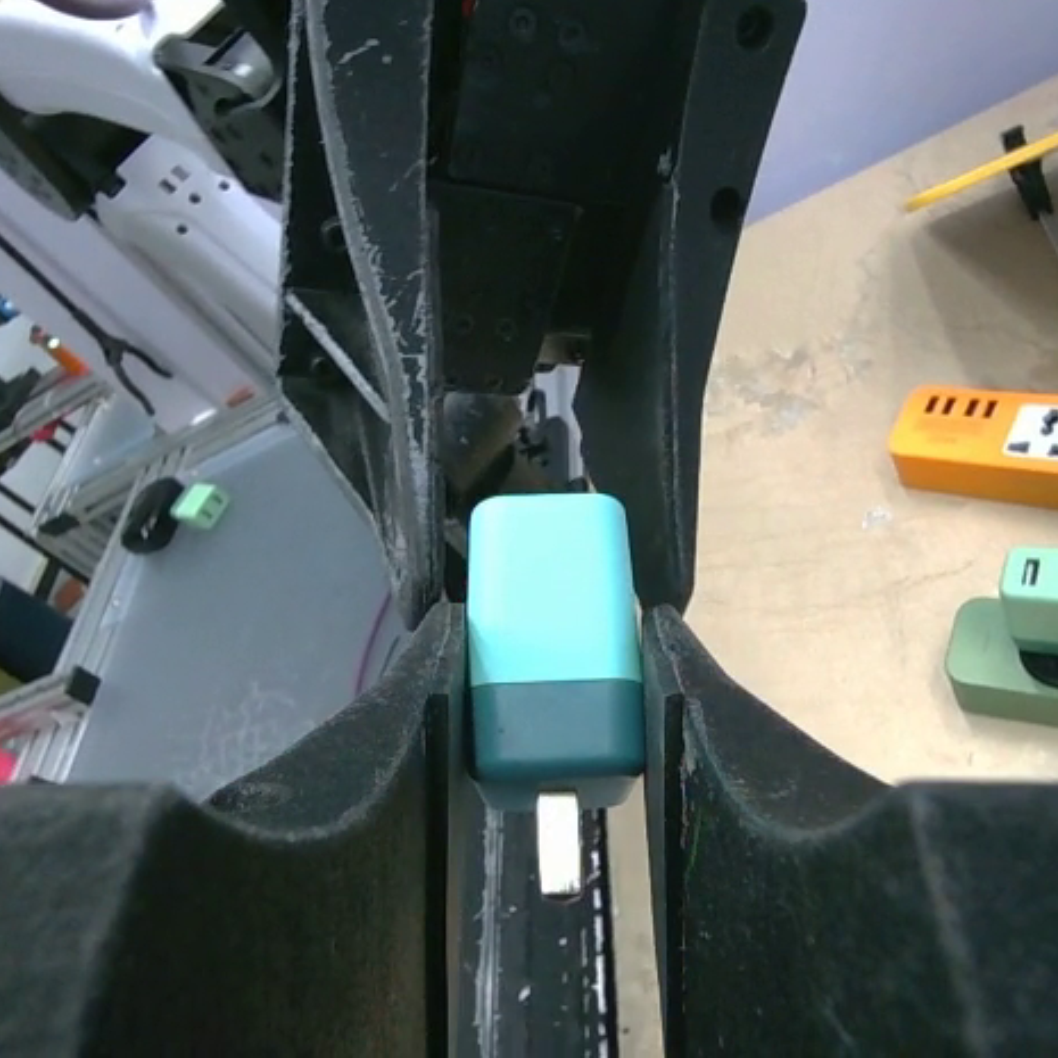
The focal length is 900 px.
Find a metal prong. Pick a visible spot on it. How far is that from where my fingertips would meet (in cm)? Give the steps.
Where the fingertips would meet: pixel (561, 618), depth ≈ 15.0 cm
Metal prong: pixel (556, 840), depth ≈ 12.7 cm
Forward = object depth − fingertip depth = 12.7 − 15.0 = -2.3 cm
Right of the fingertips ≈ -0.1 cm
Down from the fingertips ≈ 2.9 cm
Total distance = √(forward² + right² + down²) = √((-2.3)² + (-0.1)² + 2.9²) = 3.7 cm
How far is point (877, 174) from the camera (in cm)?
69.4
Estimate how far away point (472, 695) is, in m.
0.129
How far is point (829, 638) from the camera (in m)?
0.473
